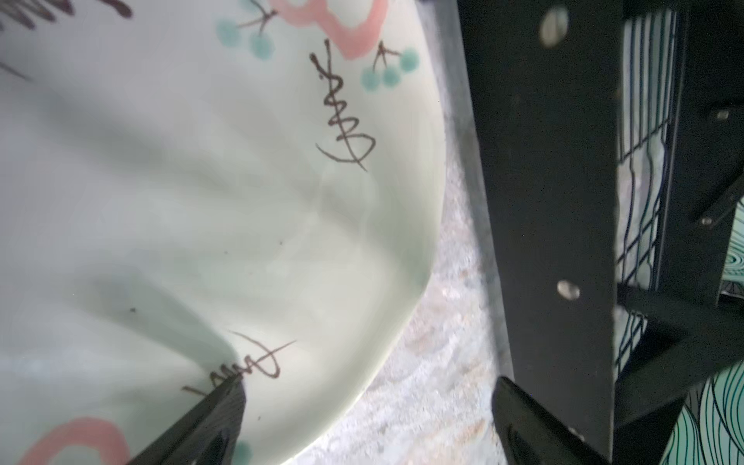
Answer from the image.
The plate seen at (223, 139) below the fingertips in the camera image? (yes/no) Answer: No.
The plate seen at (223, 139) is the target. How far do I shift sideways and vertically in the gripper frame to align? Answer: Left: 1.9 in and up: 3.0 in.
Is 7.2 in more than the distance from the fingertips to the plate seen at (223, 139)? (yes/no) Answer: Yes.
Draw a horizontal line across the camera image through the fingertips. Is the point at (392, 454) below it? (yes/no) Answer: Yes.
